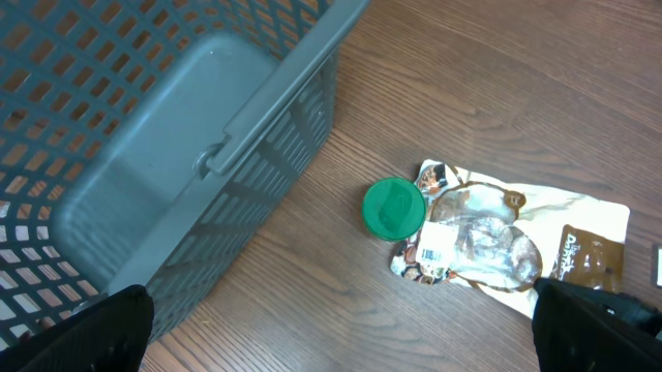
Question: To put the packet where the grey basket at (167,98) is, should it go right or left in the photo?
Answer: left

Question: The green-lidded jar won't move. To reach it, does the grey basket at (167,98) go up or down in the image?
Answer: down

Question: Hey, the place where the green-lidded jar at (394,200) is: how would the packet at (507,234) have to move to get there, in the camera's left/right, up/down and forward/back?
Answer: 15.0cm left, 4.3cm up and 6.2cm back

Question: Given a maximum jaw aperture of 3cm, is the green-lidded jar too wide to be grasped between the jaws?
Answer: yes

